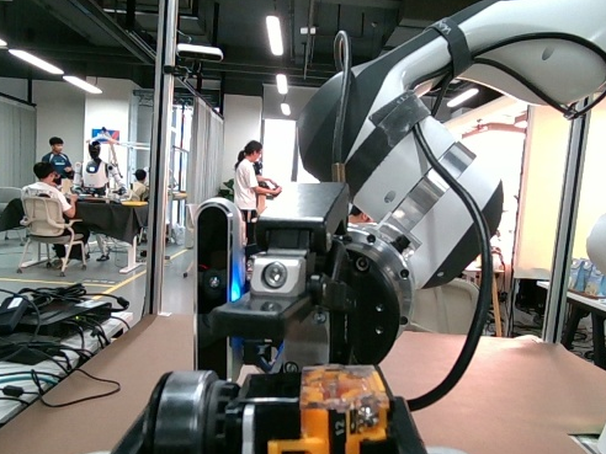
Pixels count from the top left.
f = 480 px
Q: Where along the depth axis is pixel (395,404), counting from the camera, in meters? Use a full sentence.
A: In this image, the depth of pixel (395,404) is roughly 0.147 meters.
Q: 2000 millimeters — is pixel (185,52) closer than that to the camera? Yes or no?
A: yes
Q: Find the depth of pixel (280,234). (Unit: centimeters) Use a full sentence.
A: Relative to the camera, pixel (280,234) sits at a depth of 21.4 centimeters.
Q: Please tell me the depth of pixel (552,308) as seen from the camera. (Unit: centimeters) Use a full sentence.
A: In this image, the depth of pixel (552,308) is roughly 141.4 centimeters.
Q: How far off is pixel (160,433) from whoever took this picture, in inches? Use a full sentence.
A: The camera sees pixel (160,433) at a depth of 5.0 inches.
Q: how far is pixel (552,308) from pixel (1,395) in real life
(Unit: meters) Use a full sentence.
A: In the real scene, pixel (1,395) and pixel (552,308) are separated by 1.407 meters, point to point.
